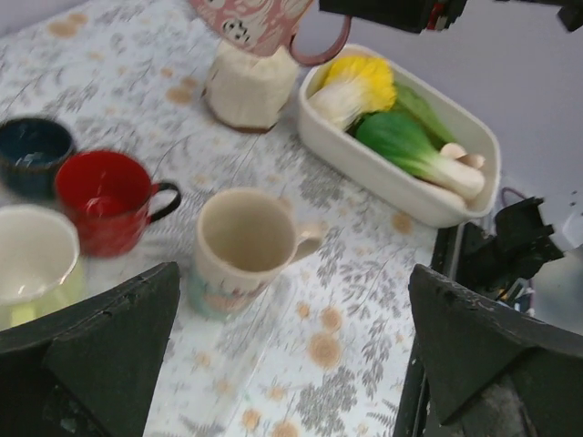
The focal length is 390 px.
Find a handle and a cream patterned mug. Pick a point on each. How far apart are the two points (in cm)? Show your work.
Handle: at (165, 186), depth ≈ 41.5 cm
Cream patterned mug: at (253, 241), depth ≈ 40.2 cm
Difference in the image plane ≈ 11.2 cm
Depth difference = 41.5 − 40.2 = 1.3 cm
Total distance = √(difference in the image plane² + depth difference²) = √(11.2² + 1.3²) = 11.3 cm
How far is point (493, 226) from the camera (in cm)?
70.1
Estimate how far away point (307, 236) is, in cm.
38.8
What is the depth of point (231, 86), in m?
0.538
